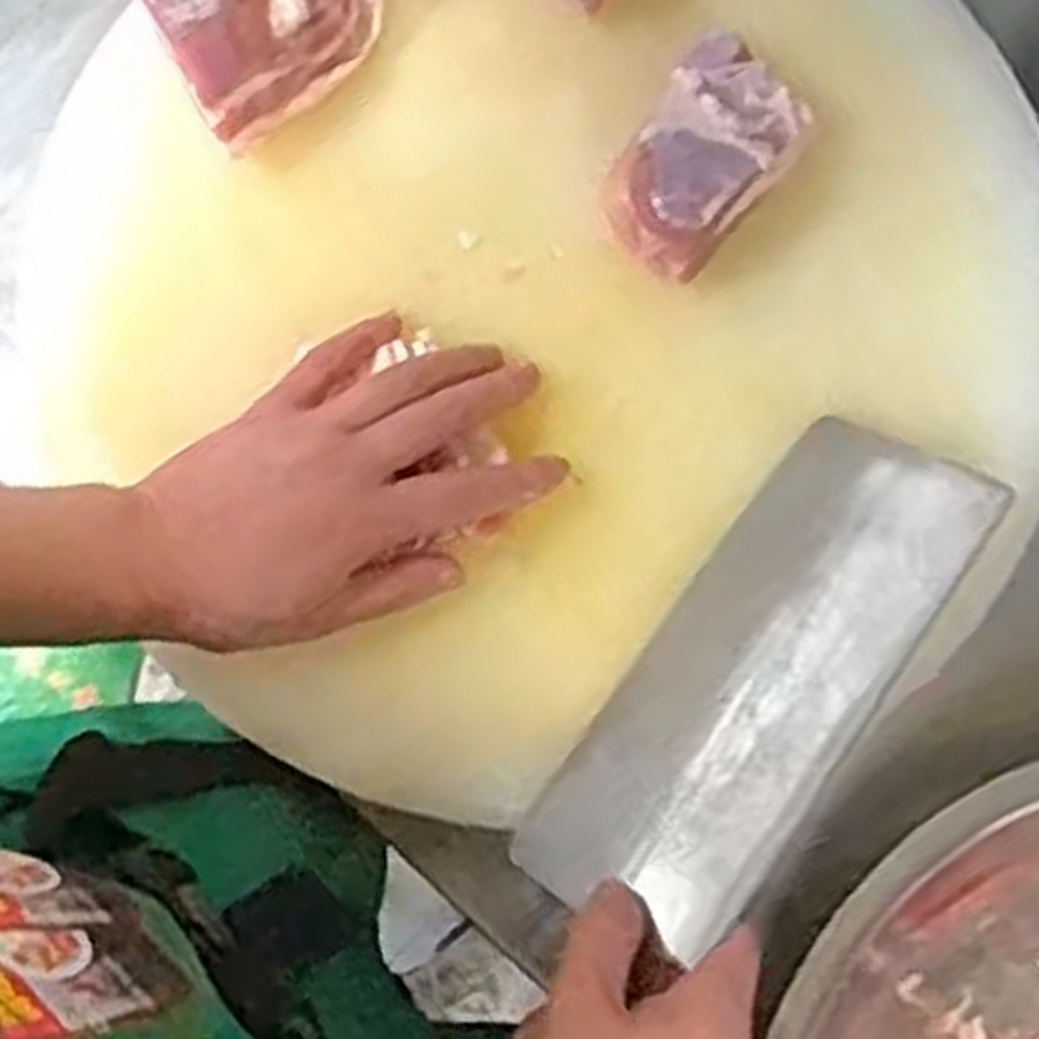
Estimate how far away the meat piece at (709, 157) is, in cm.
60.3
